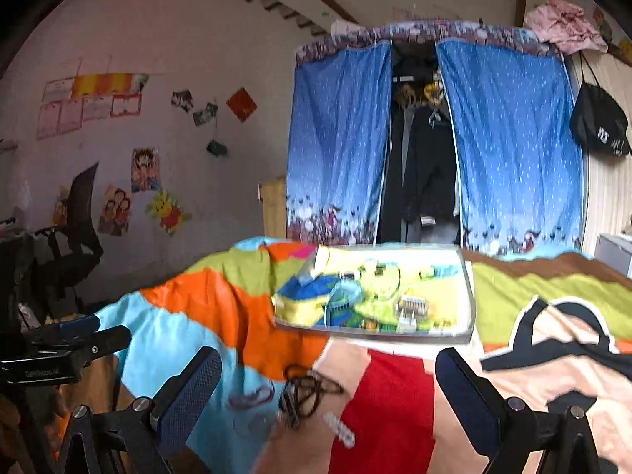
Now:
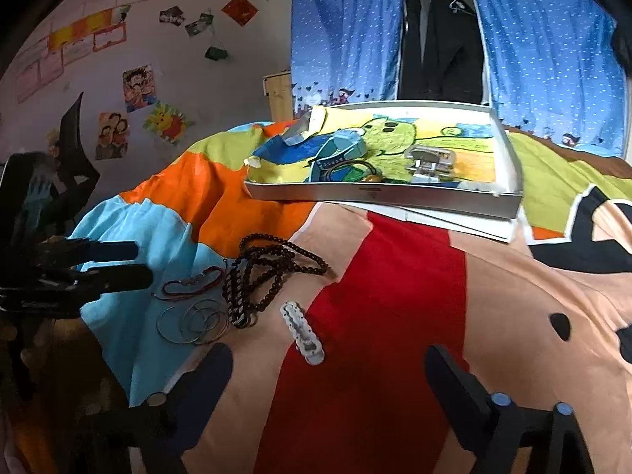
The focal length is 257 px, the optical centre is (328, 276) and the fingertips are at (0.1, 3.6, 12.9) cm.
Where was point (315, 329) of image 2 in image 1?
[348, 427]
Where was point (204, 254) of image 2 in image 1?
[252, 375]
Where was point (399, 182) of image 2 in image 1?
[388, 328]
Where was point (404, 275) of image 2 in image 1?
[395, 393]
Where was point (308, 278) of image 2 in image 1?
[334, 397]
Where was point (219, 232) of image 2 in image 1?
[259, 358]
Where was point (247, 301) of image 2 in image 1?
[298, 411]
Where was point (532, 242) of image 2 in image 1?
[482, 356]
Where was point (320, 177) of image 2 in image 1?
[330, 318]
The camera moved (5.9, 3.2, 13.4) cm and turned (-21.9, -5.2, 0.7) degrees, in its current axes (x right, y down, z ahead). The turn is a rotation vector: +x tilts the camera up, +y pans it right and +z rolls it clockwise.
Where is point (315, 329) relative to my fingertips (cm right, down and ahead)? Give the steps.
Match in image 1: (348, 427)
Lens distortion: large, but it mostly cancels out here
With the camera's turn undone = (348, 427) rotated by (21.9, 5.2, -0.7) degrees = (369, 315)
Parallax in x = 369 - 315 = 54 px
Pixels from centre = 369 - 328 = 41 px
Depth = (focal length · move right - pixels from centre · move ahead) / parallax = (257 · 5.9 - 41 · 13.4) / 54 = (1516.3 - 549.4) / 54 = 966.9 / 54 = 17.9 cm
Right of the camera = (x - centre x) · depth / focal length = (315 - 328) · 17.9 / 257 = -0.9 cm
Down from the camera = (y - centre y) · depth / focal length = (329 - 276) · 17.9 / 257 = 3.7 cm
Offset = (right, down, depth) - fingertips = (-0.9, 3.7, 17.9) - (0.1, 3.6, 12.9) = (-1.0, 0.1, 5.0) cm
Is that point where the fingertips would close? no
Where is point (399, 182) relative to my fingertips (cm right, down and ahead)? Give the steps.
Match in image 1: (388, 328)
Lens distortion: too large to triangulate
Depth by eye ≈ 28.9 cm
Right of the camera ≈ 8.6 cm
Down from the camera ≈ -11.3 cm
Offset = (right, down, depth) - fingertips = (8.6, -11.3, 28.9) - (0.1, 3.6, 12.9) = (8.5, -14.9, 16.0) cm
Is that point where the fingertips would close? no
